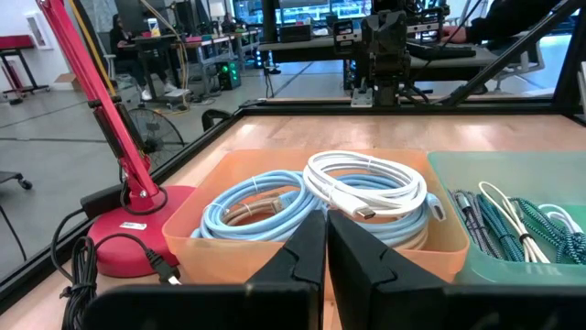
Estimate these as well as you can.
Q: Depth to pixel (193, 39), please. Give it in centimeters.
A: About 391.5 centimeters.
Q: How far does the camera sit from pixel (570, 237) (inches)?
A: About 11.7 inches.
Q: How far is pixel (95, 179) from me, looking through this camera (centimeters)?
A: About 252.8 centimeters.
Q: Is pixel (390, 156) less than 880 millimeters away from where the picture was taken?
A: Yes.
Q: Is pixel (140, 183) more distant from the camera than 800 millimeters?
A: No.
